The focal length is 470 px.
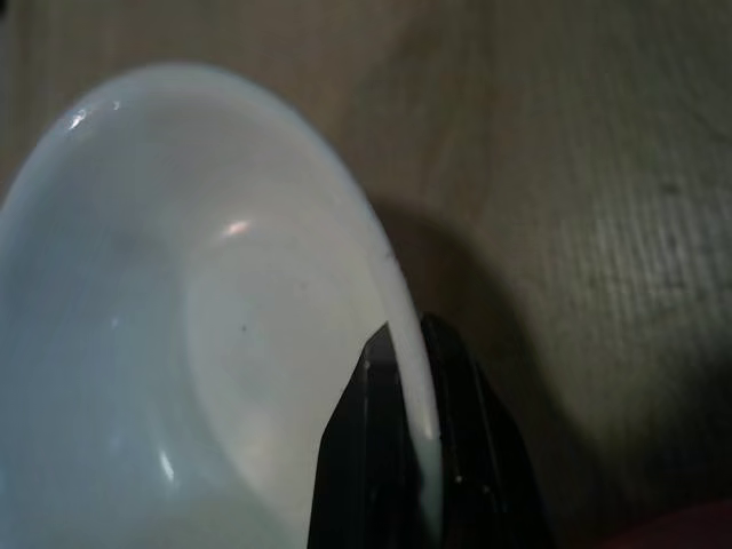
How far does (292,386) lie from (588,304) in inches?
3.19

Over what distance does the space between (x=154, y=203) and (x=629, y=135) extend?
0.127 m

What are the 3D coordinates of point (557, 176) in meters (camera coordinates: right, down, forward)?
(0.046, -0.024, 0.116)

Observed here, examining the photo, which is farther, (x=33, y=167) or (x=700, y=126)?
(x=33, y=167)

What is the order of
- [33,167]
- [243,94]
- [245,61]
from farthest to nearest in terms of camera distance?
[245,61] > [33,167] > [243,94]

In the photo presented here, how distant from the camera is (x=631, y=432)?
0.102 metres

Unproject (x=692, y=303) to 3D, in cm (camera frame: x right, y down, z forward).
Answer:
(6.7, 0.6, 9.8)

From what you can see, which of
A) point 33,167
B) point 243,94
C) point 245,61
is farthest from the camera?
point 245,61

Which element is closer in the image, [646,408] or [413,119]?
[646,408]

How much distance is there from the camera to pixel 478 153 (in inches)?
5.02

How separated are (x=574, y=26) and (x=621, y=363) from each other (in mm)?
83

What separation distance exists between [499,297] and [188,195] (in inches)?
3.57

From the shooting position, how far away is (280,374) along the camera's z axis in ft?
0.444

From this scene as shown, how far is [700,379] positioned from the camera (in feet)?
0.315

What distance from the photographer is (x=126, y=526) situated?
0.479 ft

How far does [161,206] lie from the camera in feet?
0.451

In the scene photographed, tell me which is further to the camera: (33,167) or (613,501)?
(33,167)

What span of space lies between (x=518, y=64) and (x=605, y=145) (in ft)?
0.108

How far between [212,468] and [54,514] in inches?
1.94

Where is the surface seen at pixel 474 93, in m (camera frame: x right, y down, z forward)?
(0.028, -0.050, 0.130)

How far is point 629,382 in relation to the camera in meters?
0.103

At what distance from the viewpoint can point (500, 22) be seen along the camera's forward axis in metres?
0.128

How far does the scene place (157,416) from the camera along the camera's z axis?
0.154 metres
